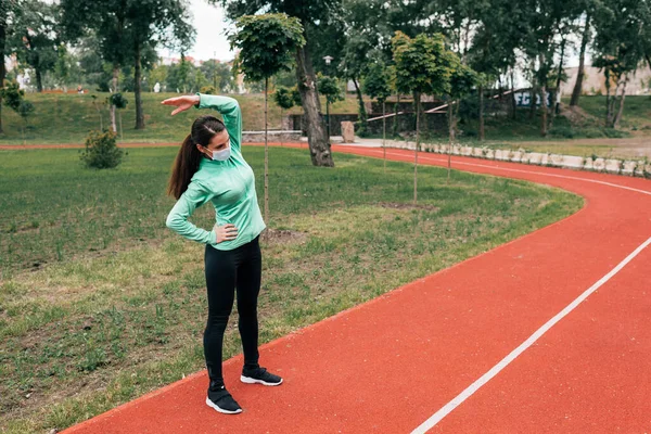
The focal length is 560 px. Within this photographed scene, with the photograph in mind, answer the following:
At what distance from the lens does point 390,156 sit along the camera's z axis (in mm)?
28484

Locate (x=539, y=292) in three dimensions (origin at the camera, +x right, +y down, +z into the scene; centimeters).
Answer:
(263, 93, 682)

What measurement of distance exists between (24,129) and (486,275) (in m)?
46.8

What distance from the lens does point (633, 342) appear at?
208 inches

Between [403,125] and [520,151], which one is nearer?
[520,151]

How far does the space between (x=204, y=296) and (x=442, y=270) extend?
3286 mm

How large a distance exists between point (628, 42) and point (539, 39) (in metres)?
8.09

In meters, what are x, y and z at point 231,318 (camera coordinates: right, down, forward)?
(-1.04, 1.12, 6.16)

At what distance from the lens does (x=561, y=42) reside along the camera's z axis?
135ft

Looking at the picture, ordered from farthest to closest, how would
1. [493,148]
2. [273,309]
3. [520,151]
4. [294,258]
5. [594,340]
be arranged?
[493,148] → [520,151] → [294,258] → [273,309] → [594,340]

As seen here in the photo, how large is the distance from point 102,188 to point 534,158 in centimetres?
1738

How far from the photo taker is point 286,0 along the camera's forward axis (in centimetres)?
1939

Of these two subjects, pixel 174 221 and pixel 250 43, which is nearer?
pixel 174 221

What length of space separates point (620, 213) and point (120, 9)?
41.4 m

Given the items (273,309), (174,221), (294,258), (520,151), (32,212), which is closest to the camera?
(174,221)

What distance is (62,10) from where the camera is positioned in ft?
143

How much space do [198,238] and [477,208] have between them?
1030 centimetres

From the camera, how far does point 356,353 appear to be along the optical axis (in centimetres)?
504

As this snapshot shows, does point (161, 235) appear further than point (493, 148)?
No

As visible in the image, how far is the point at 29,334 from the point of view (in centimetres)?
571

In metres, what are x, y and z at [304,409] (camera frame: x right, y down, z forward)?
(-0.15, 1.40, 4.04)

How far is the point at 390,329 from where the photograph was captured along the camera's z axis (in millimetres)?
5641

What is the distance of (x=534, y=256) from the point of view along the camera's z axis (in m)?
8.59
